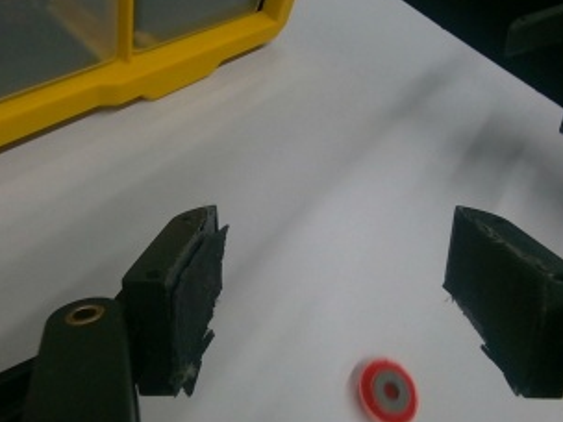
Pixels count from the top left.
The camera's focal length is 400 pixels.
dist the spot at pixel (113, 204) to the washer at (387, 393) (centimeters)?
around 15.5 cm
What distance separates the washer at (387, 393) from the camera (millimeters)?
around 176 mm
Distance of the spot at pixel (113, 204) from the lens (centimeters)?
around 19.7 cm
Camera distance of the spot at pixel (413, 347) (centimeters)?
around 20.1 cm
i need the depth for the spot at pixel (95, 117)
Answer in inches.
around 8.8 in
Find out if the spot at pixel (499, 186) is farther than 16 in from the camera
nope
